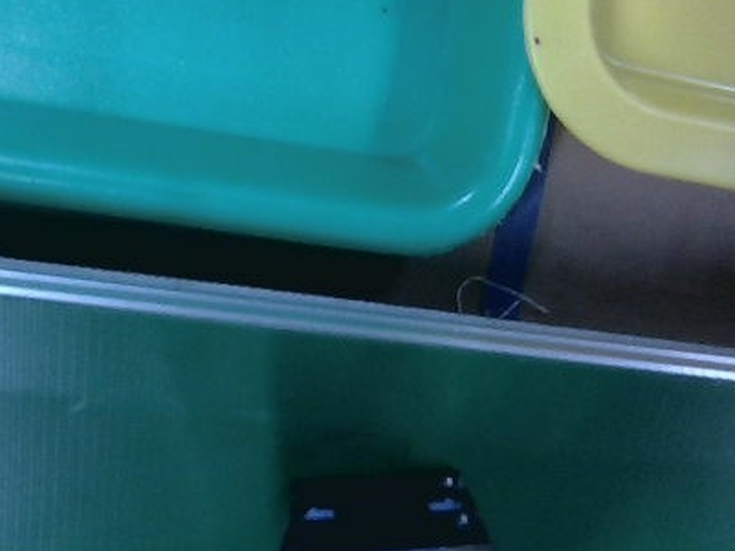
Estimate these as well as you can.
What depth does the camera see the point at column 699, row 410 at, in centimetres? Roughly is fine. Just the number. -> 16
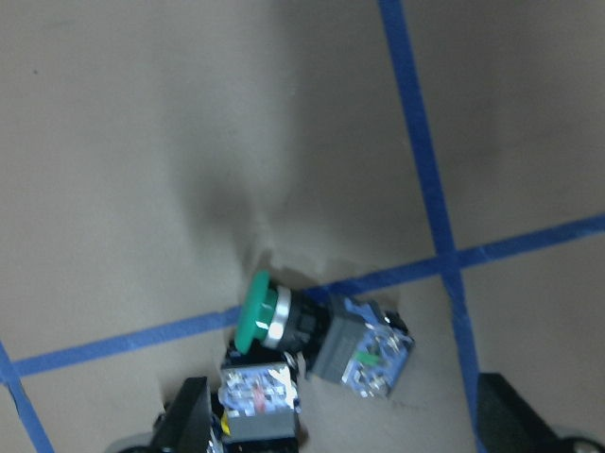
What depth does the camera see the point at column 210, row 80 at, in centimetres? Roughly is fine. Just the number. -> 20
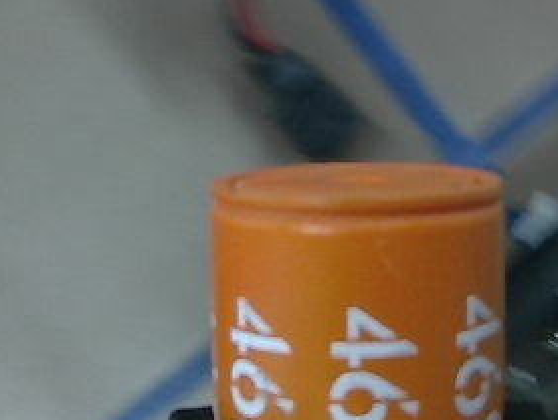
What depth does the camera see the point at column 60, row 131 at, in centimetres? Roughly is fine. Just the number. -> 29
